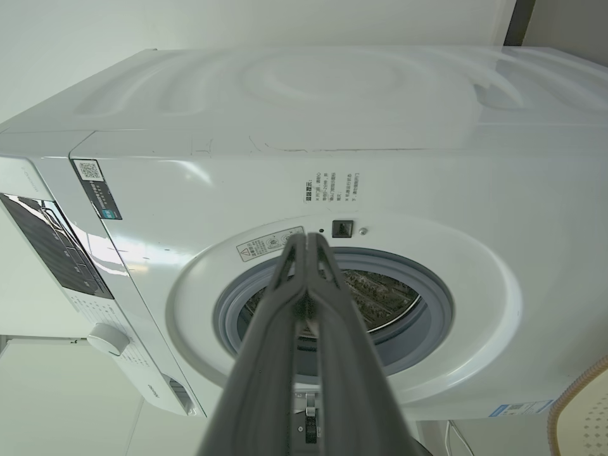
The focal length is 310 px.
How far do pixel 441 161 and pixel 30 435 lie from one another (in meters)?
1.607

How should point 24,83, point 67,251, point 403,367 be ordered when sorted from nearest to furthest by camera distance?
point 67,251
point 403,367
point 24,83

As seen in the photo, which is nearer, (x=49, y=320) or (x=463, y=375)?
(x=463, y=375)

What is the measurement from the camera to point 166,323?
16.69 inches

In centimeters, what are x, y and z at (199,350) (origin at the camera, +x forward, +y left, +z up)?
(50.0, 16.8, -19.6)

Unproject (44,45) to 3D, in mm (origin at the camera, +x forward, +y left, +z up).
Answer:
(745, 652, 457)

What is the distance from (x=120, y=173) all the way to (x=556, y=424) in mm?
676

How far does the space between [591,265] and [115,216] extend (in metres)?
0.526

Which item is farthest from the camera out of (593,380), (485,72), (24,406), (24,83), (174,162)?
(24,406)

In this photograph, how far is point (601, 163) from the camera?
268mm

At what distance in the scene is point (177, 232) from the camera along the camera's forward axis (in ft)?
1.037

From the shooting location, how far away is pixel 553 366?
1.666 feet

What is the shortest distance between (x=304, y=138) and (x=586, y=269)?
362 millimetres

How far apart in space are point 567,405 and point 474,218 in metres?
0.375

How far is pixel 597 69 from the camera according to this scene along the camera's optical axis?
50.9cm

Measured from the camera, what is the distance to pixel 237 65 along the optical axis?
52.2 centimetres

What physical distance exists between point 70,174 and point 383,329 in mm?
561

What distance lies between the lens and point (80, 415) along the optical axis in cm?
113.1

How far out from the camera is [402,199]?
0.952ft

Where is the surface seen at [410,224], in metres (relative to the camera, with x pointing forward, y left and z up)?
(0.333, -0.113, 0.004)

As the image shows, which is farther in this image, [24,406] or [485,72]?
[24,406]

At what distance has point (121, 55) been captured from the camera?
0.764 meters

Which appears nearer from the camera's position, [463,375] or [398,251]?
[398,251]
